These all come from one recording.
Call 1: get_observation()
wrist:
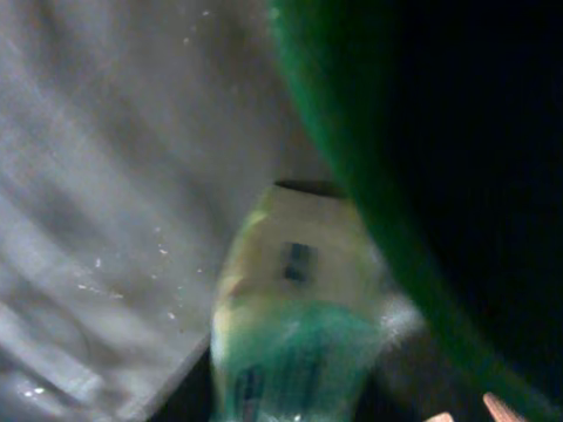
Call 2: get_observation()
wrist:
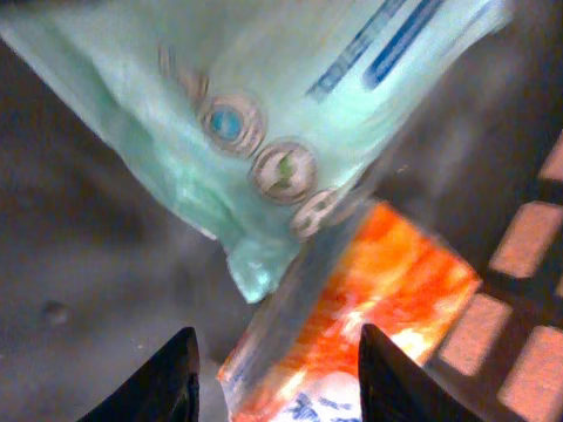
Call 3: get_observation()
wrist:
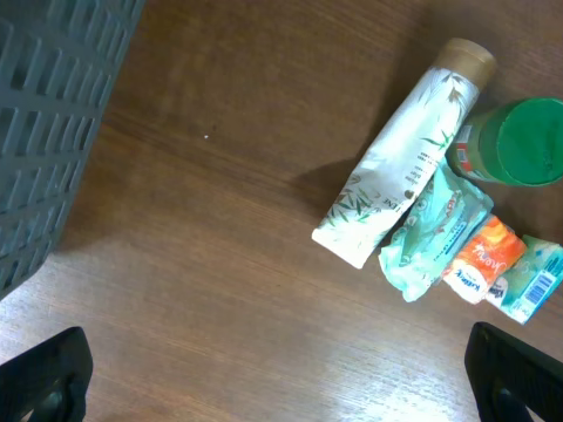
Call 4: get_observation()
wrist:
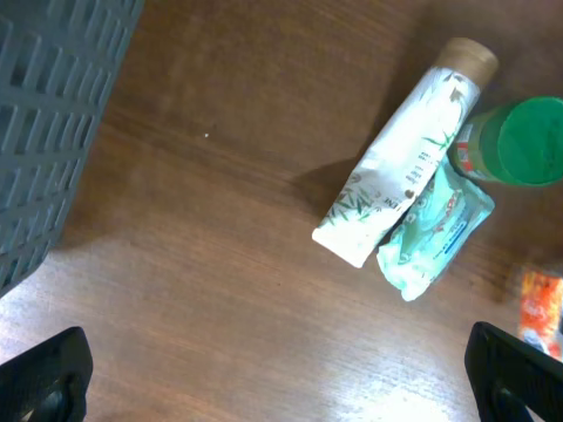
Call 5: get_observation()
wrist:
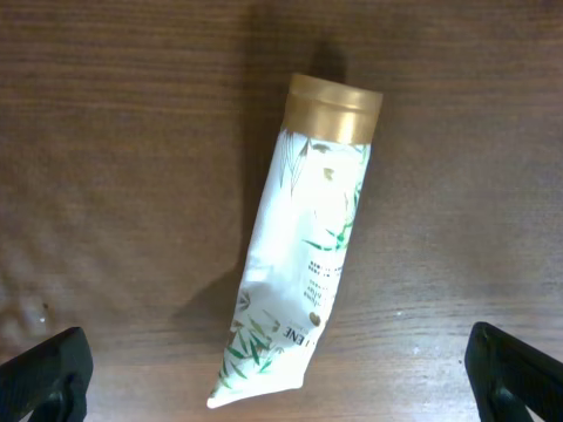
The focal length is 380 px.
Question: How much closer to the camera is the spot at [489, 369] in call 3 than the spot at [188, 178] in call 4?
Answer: 273 mm

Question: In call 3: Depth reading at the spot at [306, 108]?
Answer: roughly 353 mm

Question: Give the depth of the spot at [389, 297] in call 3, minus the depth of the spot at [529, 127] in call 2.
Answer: 245 mm

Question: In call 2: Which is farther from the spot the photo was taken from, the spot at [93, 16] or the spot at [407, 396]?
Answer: the spot at [93, 16]

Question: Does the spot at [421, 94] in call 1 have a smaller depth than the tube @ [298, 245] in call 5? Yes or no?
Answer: yes

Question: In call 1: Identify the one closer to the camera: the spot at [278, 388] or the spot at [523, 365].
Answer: the spot at [278, 388]

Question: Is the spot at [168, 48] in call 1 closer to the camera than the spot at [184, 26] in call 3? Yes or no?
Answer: yes

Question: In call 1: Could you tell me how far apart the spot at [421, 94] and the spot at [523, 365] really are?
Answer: roughly 85 mm

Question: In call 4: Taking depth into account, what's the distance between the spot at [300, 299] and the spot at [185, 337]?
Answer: roughly 121 mm

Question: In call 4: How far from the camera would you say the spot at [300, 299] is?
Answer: roughly 379 mm

